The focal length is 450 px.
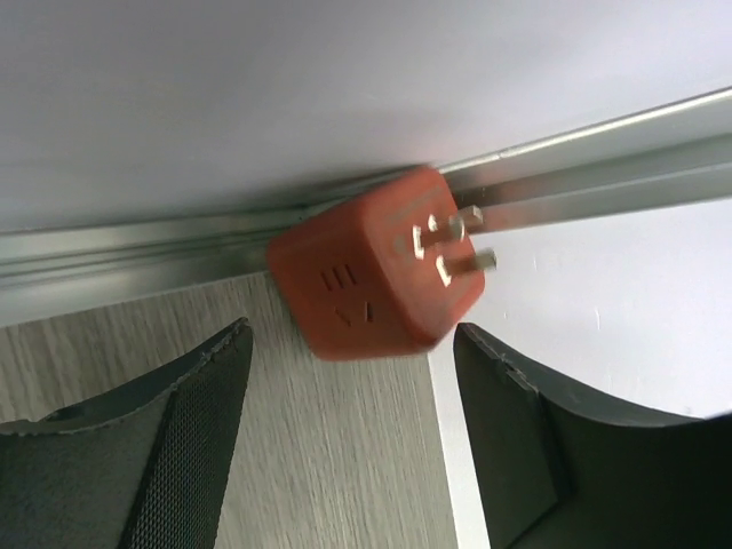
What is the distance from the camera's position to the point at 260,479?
6.60 inches

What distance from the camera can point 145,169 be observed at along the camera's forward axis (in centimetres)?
9.7

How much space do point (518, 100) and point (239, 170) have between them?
0.07 meters

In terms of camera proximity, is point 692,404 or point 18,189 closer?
point 18,189

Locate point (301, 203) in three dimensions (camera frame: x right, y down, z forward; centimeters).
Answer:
(-2.8, -3.2, 19.4)

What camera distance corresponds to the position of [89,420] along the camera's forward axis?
7.4 cm

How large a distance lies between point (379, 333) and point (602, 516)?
0.09m

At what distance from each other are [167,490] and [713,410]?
185 millimetres

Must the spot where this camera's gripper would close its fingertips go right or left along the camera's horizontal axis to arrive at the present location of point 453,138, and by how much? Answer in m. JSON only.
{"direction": "right", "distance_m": 0.028}

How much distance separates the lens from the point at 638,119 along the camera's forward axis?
13.6 centimetres

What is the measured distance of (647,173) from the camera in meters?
0.14

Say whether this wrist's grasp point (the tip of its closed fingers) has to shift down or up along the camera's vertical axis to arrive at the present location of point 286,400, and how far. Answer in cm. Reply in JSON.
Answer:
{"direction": "down", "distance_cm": 3.1}

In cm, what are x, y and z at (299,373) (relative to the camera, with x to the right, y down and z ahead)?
(-2.8, 4.0, 18.5)

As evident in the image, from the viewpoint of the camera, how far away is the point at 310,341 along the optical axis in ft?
0.58

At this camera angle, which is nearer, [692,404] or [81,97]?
[81,97]

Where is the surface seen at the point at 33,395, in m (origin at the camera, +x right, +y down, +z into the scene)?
(-0.090, 0.032, 0.120)

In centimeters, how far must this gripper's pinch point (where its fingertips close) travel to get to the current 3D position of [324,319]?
2.0

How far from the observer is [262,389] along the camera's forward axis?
171mm

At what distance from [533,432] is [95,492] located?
74 millimetres

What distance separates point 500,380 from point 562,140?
0.09 meters

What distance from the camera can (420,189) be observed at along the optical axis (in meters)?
0.15

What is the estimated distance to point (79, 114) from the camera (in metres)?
0.06

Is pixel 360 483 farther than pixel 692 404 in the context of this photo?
Yes

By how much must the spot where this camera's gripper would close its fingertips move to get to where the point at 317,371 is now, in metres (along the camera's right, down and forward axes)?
(-0.018, 0.022, 0.042)

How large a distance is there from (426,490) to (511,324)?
102mm

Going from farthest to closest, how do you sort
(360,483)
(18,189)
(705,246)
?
(360,483)
(705,246)
(18,189)

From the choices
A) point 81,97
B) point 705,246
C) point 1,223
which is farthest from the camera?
point 705,246
